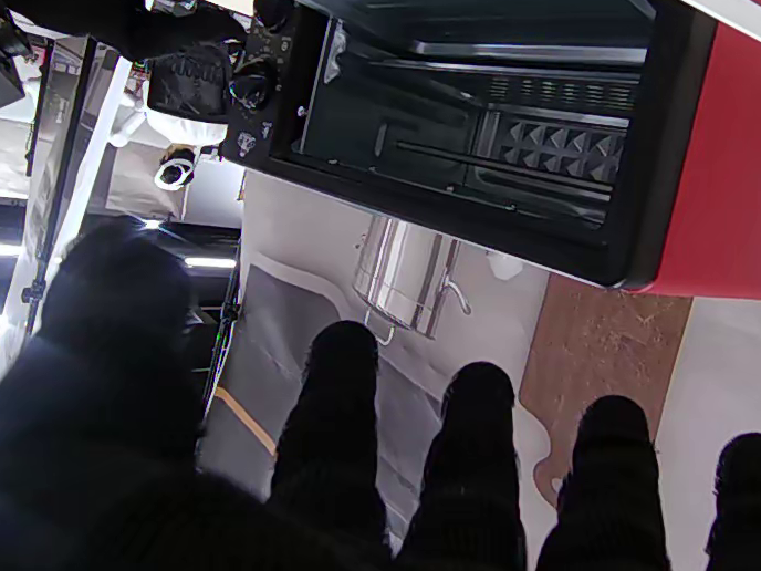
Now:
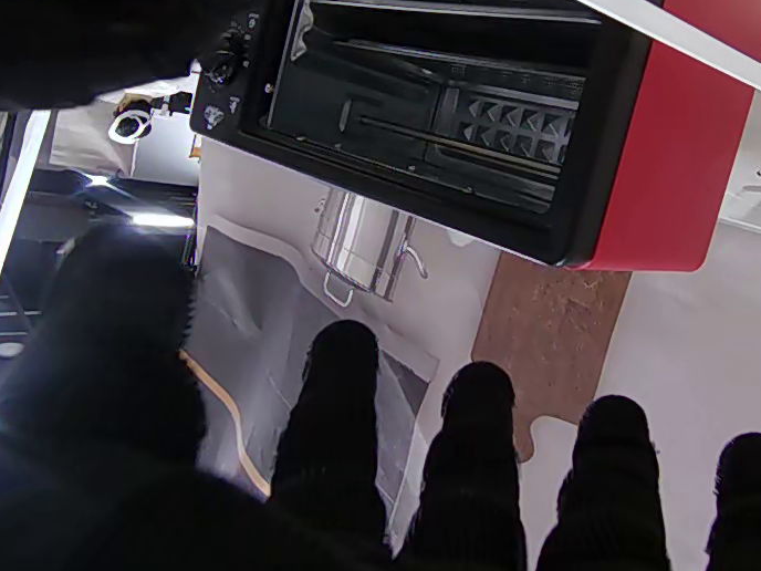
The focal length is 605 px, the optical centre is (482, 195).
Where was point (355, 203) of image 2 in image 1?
[395, 237]
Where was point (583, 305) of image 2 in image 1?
[638, 342]
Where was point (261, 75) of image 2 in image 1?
[293, 99]
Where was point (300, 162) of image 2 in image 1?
[332, 185]
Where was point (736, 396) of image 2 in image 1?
out of view
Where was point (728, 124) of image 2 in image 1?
out of view
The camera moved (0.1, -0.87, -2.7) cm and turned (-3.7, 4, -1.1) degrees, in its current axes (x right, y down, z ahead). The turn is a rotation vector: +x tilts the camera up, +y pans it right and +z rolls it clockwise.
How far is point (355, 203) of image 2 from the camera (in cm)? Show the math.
Match in image 1: (395, 237)
Lens distortion: small
Without the rotation = (395, 237) rotated by (3.7, -4, 1.1) degrees = (351, 196)
Parallax in y = 196 - 203 = -7 px, too small to triangulate
Depth: about 81.3 cm
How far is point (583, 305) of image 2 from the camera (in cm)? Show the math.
Match in image 1: (638, 342)
Lens distortion: small
Without the rotation = (638, 342) rotated by (3.7, -4, 1.1) degrees = (590, 302)
Parallax in x = 590 - 583 = 7 px, too small to triangulate
Depth: about 57.7 cm
